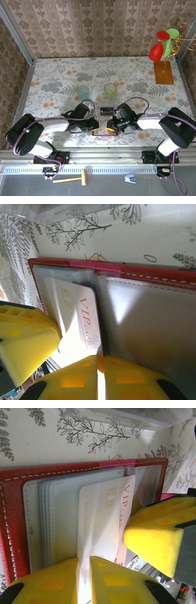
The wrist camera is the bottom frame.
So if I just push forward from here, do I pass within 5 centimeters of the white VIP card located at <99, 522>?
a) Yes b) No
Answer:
a) Yes
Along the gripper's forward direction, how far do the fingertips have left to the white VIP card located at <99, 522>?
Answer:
14 millimeters
